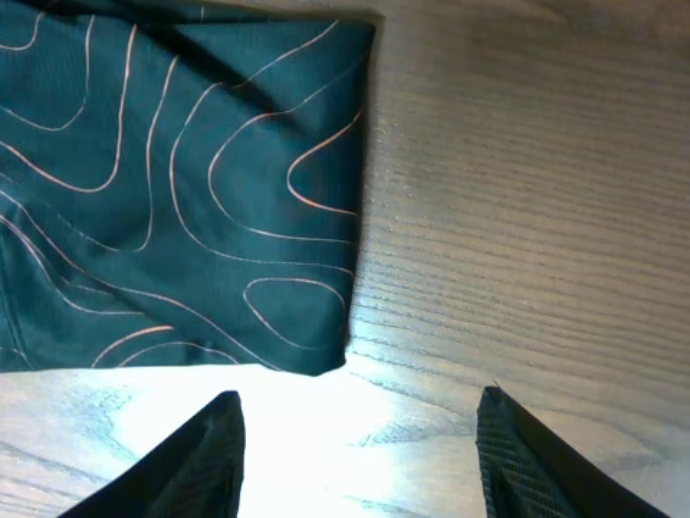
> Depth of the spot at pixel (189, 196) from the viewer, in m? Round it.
0.18 metres
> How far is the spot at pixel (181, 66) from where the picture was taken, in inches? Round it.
6 inches
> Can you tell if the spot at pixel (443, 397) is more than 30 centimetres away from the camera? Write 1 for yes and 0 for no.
0
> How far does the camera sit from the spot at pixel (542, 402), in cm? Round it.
22 centimetres
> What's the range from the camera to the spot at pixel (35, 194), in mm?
184 millimetres
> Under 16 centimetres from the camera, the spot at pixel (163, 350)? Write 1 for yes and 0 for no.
0
